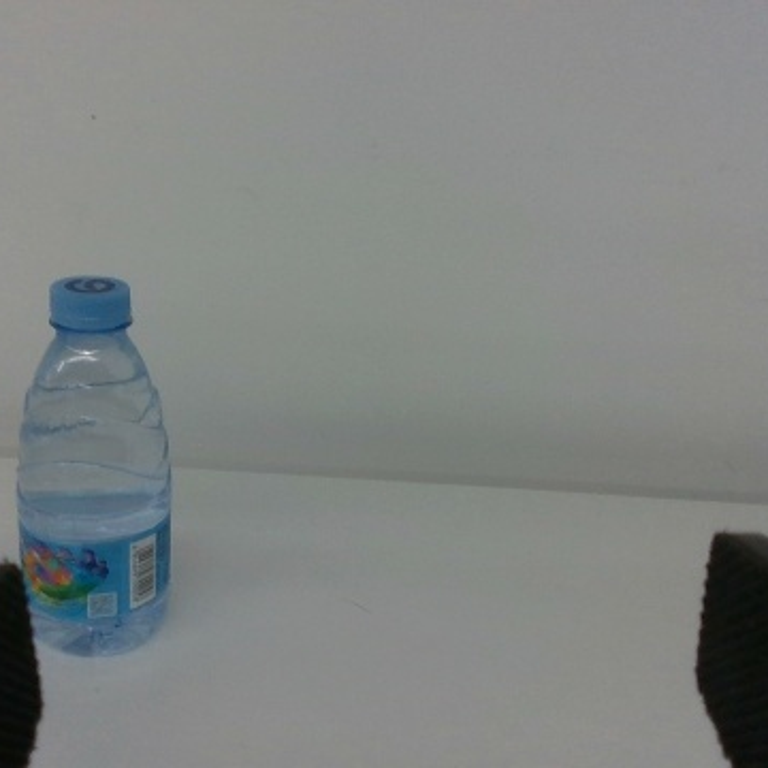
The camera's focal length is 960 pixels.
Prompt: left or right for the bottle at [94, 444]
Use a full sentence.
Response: From the hand's current position, the bottle at [94, 444] is to the left.

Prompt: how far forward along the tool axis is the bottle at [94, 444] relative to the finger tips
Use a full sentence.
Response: Only counting the approach direction, the bottle at [94, 444] is forward of the fingertip plane by 28.1 centimetres.

